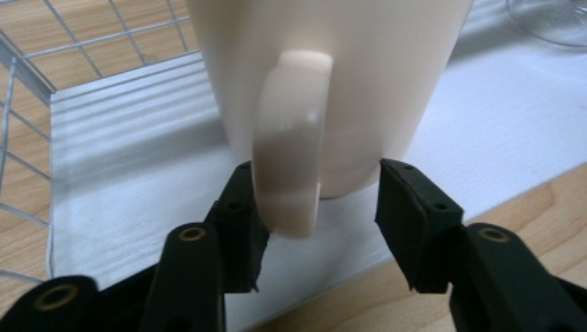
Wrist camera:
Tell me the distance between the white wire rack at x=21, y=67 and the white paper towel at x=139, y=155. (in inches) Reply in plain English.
Best guess: 3.2 inches.
